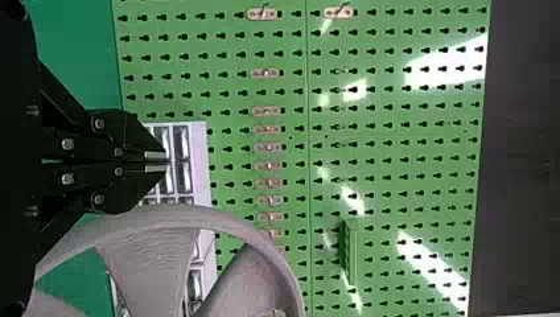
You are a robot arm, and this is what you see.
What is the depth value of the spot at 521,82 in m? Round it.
The spot at 521,82 sits about 0.85 metres away.

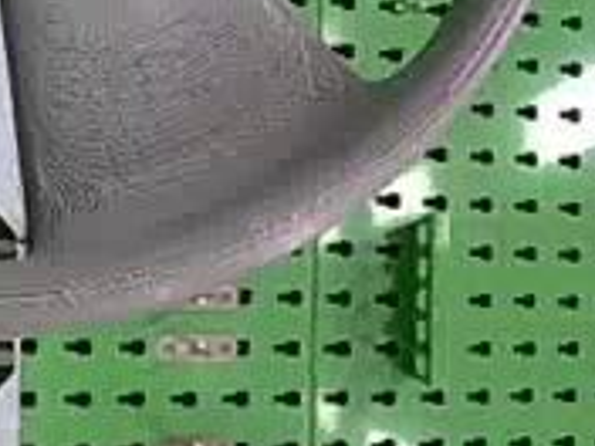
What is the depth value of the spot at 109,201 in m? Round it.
The spot at 109,201 sits about 0.15 metres away.

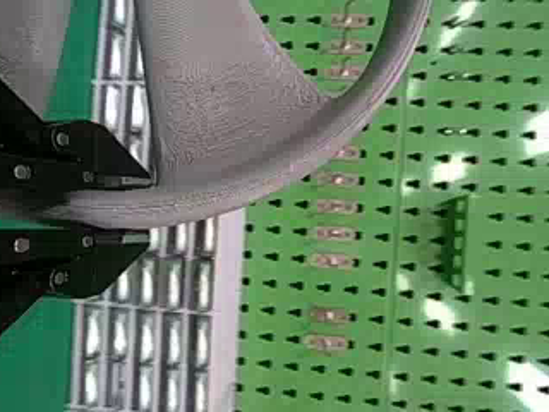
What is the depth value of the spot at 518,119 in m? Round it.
The spot at 518,119 sits about 0.63 metres away.

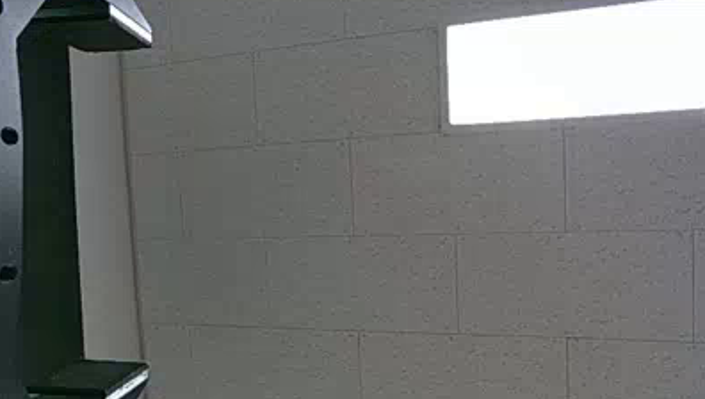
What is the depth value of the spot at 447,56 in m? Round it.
The spot at 447,56 sits about 1.10 metres away.

